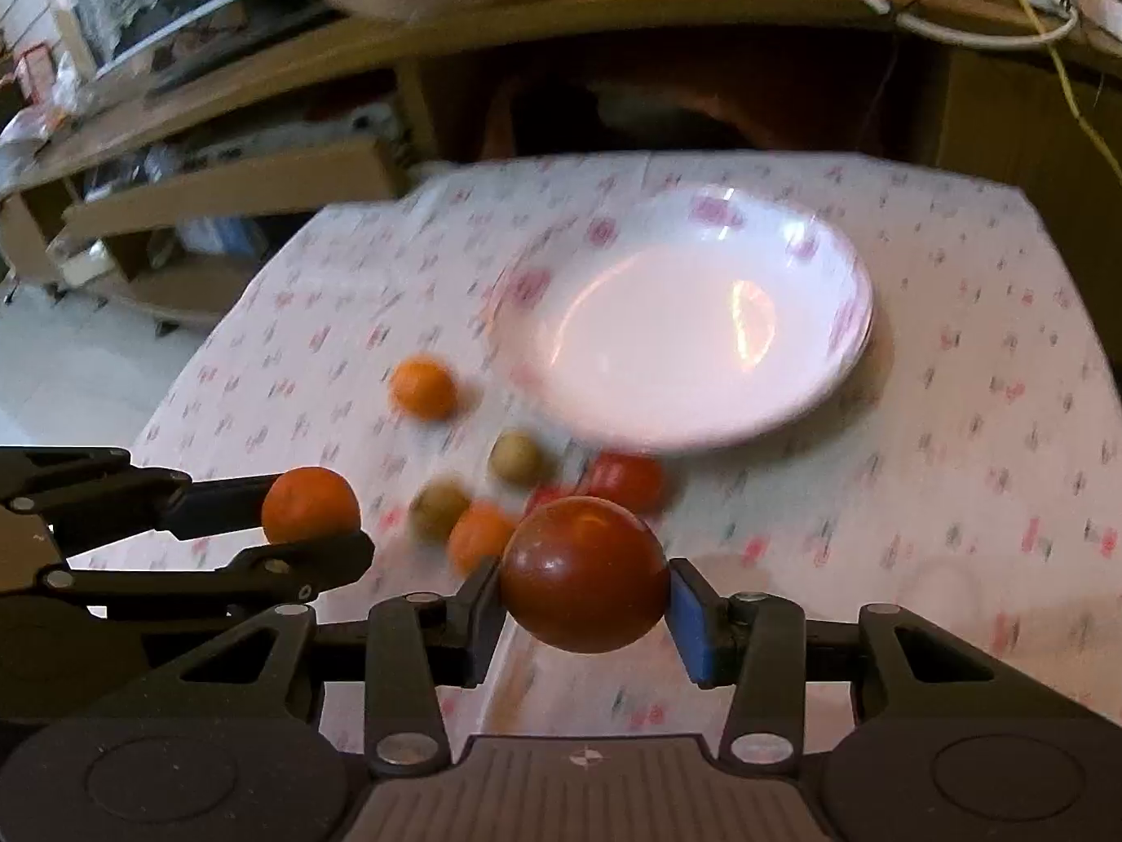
To pick up the tomato near (585, 574), how wide is it across? Answer in cm. Format: JSON
Answer: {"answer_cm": 3.6}
